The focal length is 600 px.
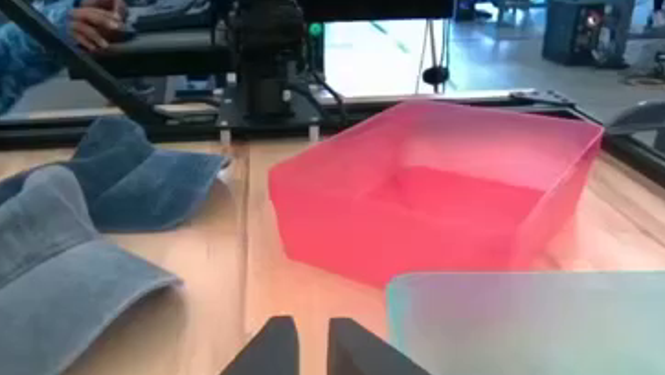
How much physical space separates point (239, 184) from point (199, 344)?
10.22 inches

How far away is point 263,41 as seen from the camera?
2.259 ft

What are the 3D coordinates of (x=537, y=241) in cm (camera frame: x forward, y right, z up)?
(42.8, 14.0, -3.9)

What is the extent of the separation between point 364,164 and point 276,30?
22.6cm

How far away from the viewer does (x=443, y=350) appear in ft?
1.06

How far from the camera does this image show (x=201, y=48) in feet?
3.31

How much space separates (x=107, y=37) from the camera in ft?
3.31

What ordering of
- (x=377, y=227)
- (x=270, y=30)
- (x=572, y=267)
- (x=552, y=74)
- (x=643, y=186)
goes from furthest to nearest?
(x=552, y=74) → (x=270, y=30) → (x=643, y=186) → (x=572, y=267) → (x=377, y=227)

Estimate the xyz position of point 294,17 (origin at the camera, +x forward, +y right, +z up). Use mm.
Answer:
(690, -45, 190)

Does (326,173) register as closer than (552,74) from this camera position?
Yes

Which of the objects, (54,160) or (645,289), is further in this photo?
(54,160)

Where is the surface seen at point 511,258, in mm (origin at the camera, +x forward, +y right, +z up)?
(366, 105, -43)

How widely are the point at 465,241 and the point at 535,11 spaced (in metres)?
5.08

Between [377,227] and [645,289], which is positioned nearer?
[645,289]

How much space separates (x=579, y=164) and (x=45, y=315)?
1.277 feet

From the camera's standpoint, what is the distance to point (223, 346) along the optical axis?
0.36 m

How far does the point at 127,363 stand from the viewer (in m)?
0.34

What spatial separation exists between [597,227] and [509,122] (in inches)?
4.84

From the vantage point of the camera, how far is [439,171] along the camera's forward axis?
607 mm

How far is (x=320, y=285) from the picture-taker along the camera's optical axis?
426 mm

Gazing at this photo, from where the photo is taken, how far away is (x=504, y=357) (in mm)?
328

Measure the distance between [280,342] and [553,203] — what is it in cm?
37.3

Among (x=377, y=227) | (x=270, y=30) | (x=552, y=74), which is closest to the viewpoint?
(x=377, y=227)
